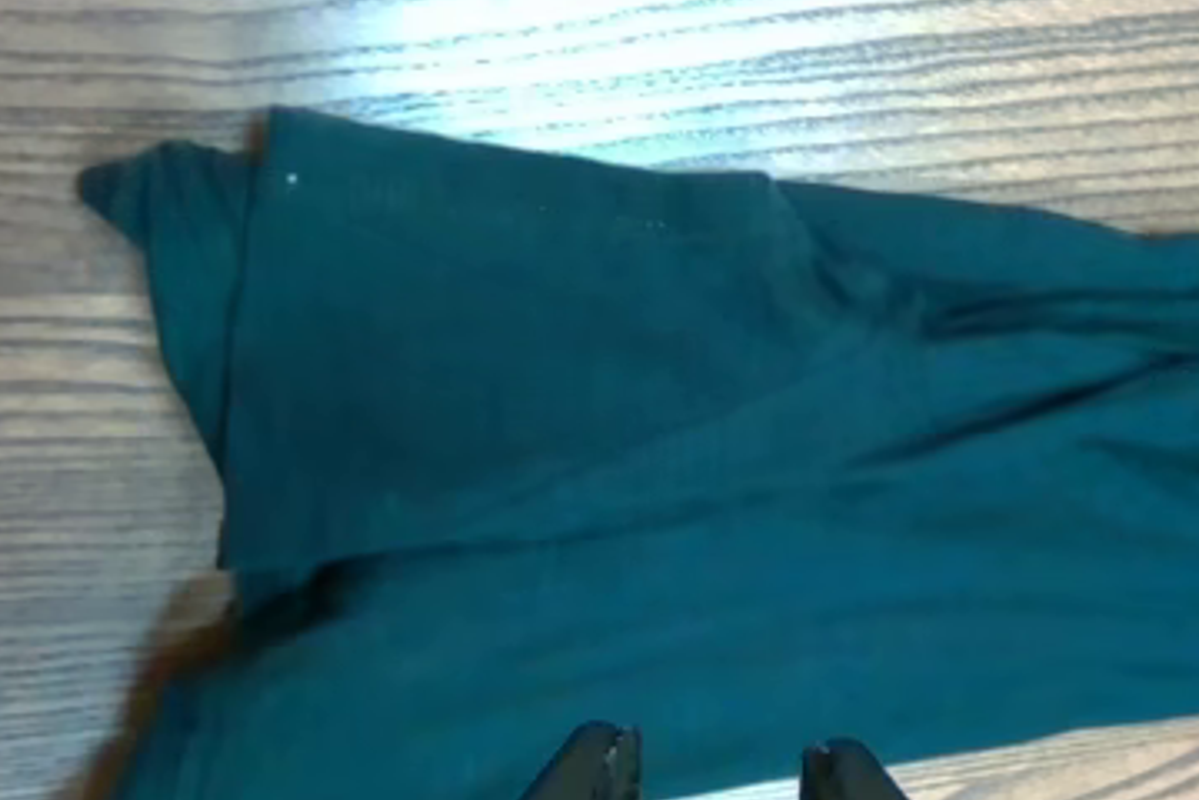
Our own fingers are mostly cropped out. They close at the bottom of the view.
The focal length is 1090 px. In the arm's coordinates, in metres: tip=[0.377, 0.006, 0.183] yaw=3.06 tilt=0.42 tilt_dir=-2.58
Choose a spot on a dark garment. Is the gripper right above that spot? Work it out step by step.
Dark garment: at (741, 461)
Spot straight below the gripper: (472, 393)
Error right in the image ≈ 0.068 m
Error up in the image ≈ -0.022 m
Image right, in the arm's axes = (cos(yaw), sin(yaw)) = (cos(3.06), sin(3.06)) = (-0.997, 0.082)
Image up, in the arm's axes = (-sin(yaw), cos(yaw)) = (-0.082, -0.997)
Move = error right · image right + error up · image up = 0.068 · (-0.997, 0.082) + (-0.022) · (-0.082, -0.997) = (-0.066, 0.028) m
Goal = tip + move = (0.377, 0.006) + (-0.066, 0.028) = (0.311, 0.034) m
Distance to move = √((-0.066)² + 0.028²) = 0.072 m
Lined up (within 0.02 m)? 0.072 ≥ 0.02, so no
